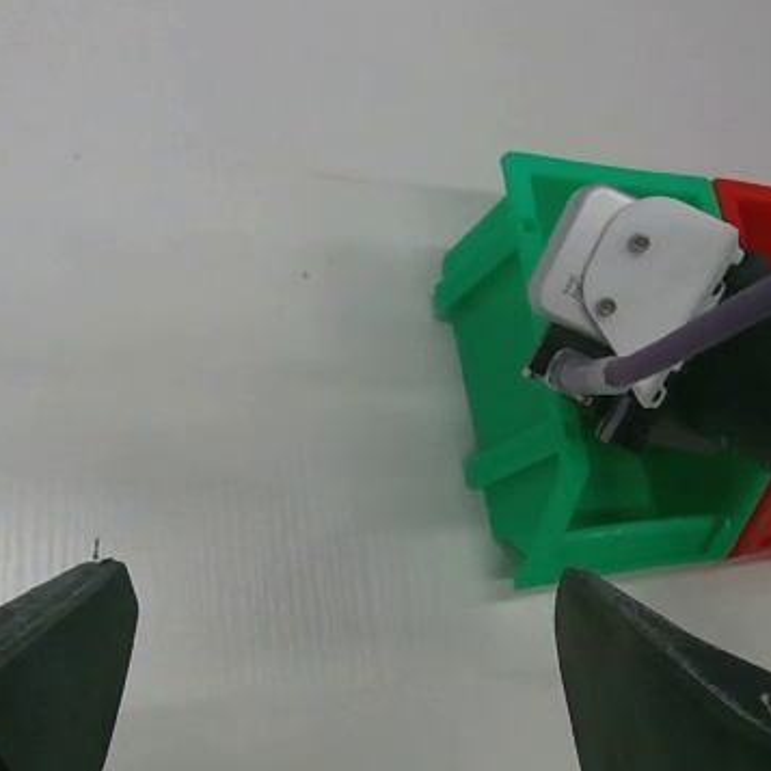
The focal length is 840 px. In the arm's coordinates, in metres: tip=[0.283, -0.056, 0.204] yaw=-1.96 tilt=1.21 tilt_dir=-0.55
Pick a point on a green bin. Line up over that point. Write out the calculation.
Green bin: pixel (534, 467)
Spot straight below the gripper: (152, 647)
Offset right in the image ≈ 0.137 m
Offset up in the image ≈ 0.075 m
Image right, in the arm's axes = (cos(yaw), sin(yaw)) = (cos(-1.96), sin(-1.96)) = (-0.379, -0.925)
Image up, in the arm's axes = (-sin(yaw), cos(yaw)) = (0.925, -0.379)
Move = offset right × image right + offset up × image up = 0.137 × (-0.379, -0.925) + 0.075 × (0.925, -0.379) = (0.017, -0.155) m
New position = tip + move = (0.283, -0.056) + (0.017, -0.155) = (0.300, -0.211) m
Distance to move = √(0.017² + (-0.155)²) = 0.156 m
Already lined up (within 0.02 m)? 0.156 ≥ 0.02, so no
